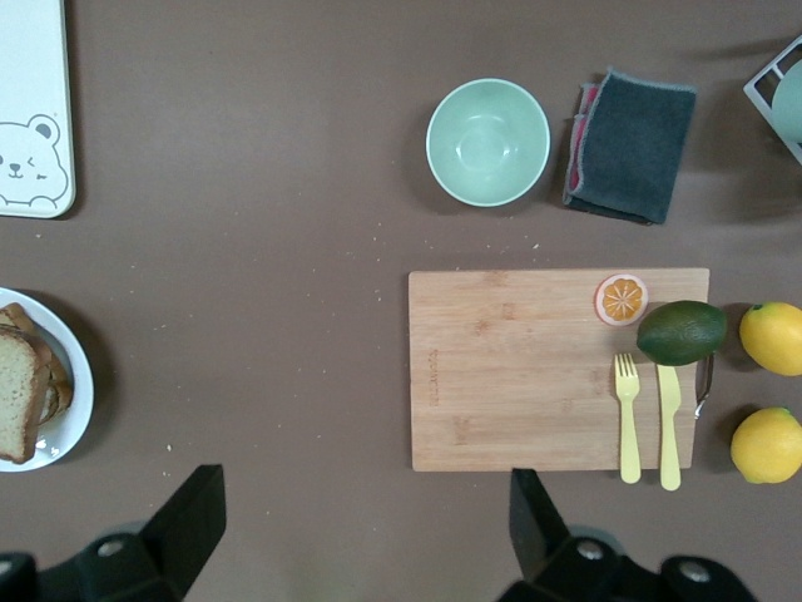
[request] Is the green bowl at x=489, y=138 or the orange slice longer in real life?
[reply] green bowl
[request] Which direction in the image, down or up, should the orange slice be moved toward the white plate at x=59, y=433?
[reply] down
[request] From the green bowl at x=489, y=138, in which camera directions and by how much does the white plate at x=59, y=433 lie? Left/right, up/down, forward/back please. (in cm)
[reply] 49.9 left, then 32.7 down, then 6.6 forward
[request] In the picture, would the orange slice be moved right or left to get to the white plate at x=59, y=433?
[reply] left
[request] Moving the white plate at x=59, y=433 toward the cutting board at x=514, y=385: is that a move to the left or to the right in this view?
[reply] right
